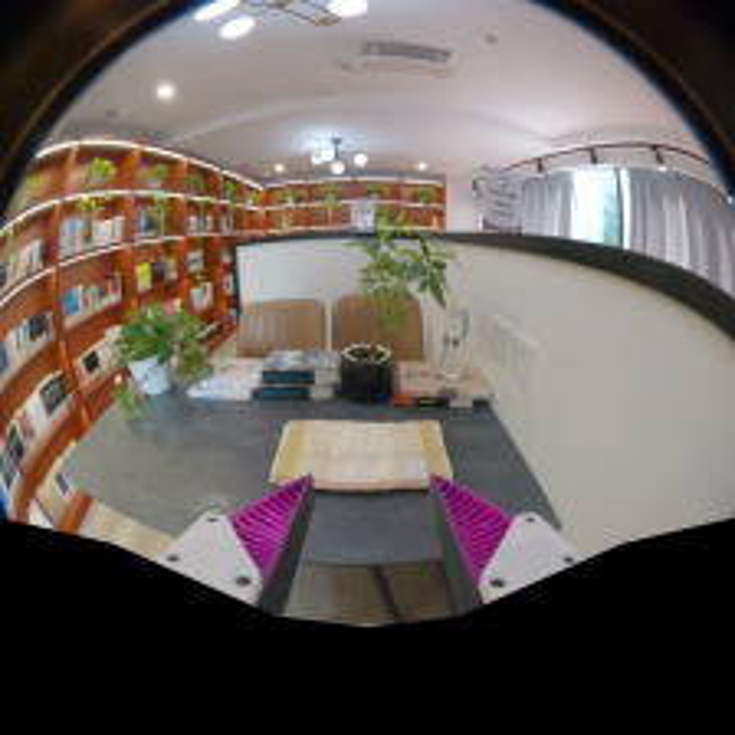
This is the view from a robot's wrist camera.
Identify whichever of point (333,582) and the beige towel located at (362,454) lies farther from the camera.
point (333,582)
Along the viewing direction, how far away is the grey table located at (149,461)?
0.486 m
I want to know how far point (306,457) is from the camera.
0.537 m
